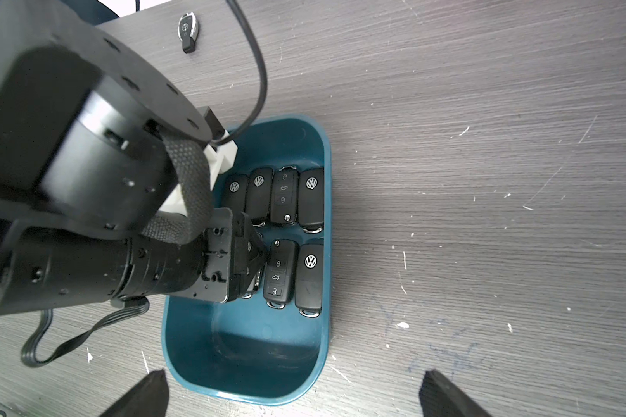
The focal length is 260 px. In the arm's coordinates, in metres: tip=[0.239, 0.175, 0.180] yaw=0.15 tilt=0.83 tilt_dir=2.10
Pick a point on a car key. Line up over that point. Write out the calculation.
Car key: at (311, 178)
Where the gripper would land: (372, 343)
Gap right in the picture: about -0.050 m
Gap up in the picture: about 0.156 m
Picture right, in the arm's axes = (cos(yaw), sin(yaw)) = (cos(0.15), sin(0.15)) = (0.989, 0.149)
Picture up, in the arm's axes = (-sin(yaw), cos(yaw)) = (-0.149, 0.989)
Move = gap right * picture right + gap up * picture up = -0.050 * (0.989, 0.149) + 0.156 * (-0.149, 0.989) = (-0.073, 0.147) m
Target = tip + move = (0.239, 0.175) + (-0.073, 0.147) = (0.166, 0.322) m
Length of the move = sqrt((-0.073)^2 + 0.147^2) = 0.164 m
Lined up before the move (within 0.02 m)? 0.164 >= 0.02, so no
